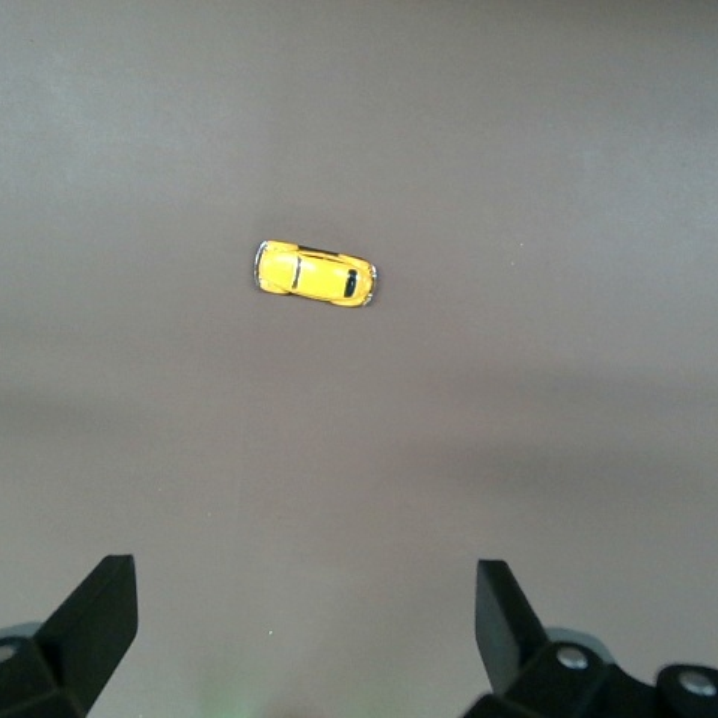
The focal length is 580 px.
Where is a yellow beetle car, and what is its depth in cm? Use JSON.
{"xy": [340, 280], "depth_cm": 52.2}
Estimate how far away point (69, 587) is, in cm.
62.9
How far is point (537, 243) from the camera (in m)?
0.546
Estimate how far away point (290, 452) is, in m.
0.593
